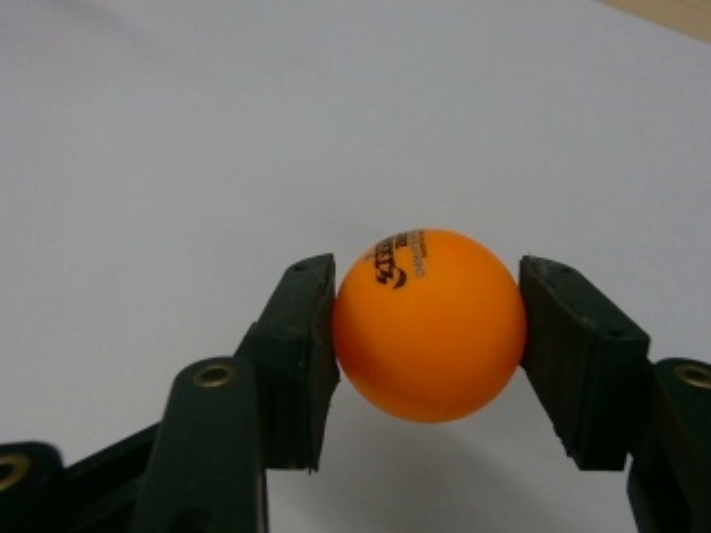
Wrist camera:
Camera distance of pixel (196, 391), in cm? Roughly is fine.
7 centimeters
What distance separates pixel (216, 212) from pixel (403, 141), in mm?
81 millimeters
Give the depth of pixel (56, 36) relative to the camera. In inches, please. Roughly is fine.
9 inches
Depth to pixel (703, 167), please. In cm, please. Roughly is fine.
19 centimeters
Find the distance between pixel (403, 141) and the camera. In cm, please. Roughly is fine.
20 centimeters
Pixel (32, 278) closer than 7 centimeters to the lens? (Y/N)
N
